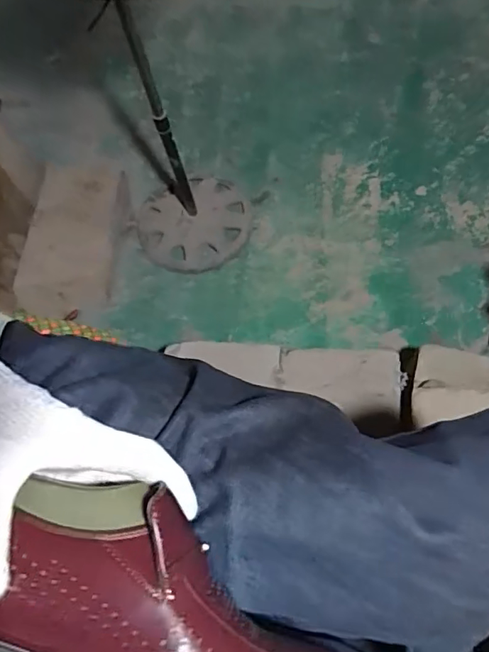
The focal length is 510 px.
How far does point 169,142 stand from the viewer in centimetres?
108.3

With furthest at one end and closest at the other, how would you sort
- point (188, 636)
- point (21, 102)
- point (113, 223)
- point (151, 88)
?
point (21, 102) > point (113, 223) > point (151, 88) > point (188, 636)

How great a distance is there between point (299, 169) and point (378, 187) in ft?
0.74

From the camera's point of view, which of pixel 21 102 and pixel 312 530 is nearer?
pixel 312 530

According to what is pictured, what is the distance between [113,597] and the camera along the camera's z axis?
0.29m

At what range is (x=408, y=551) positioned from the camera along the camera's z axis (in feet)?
1.00

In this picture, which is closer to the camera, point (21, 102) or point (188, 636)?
point (188, 636)

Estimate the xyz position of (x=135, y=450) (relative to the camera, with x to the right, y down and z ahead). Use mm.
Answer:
(-63, 73, 331)

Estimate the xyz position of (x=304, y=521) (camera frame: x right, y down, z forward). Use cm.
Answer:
(4.0, 11.8, 32.7)

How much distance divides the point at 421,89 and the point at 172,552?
4.961 feet

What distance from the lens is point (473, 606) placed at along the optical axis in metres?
0.31

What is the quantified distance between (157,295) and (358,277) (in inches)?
19.95

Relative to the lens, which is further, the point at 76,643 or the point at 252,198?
the point at 252,198

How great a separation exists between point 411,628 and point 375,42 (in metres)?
1.66

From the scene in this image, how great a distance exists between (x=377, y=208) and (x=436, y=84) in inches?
19.76

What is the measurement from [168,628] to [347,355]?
2.536ft

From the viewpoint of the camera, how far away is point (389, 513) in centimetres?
31.1

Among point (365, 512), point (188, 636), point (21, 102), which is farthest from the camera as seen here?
point (21, 102)

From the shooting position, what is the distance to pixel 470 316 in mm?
1201

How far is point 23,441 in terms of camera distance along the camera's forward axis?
29.7 centimetres

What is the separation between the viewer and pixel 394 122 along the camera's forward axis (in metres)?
1.40

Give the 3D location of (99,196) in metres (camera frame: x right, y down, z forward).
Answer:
(-0.364, -0.347, 1.359)

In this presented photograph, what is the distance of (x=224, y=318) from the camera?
50.23 inches
